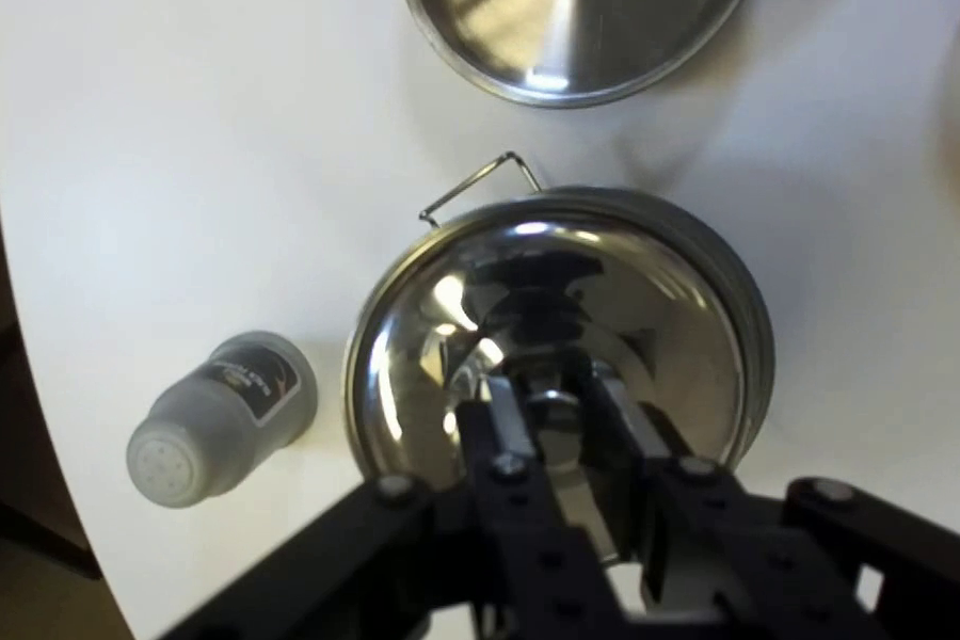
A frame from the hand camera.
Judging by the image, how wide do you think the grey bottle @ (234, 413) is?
0.037 m

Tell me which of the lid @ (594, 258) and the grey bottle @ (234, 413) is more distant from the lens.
the grey bottle

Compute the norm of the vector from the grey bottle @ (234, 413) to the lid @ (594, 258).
0.130 m

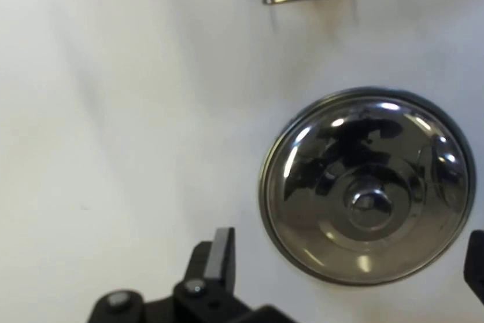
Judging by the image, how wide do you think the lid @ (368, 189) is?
0.093 m

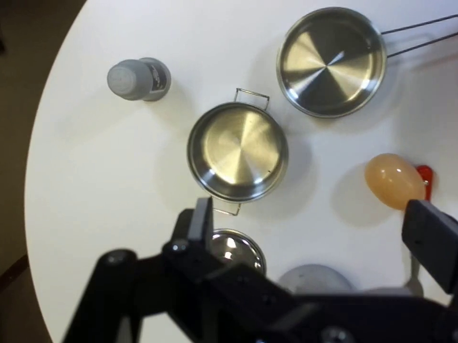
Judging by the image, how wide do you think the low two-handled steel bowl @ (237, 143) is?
0.097 m

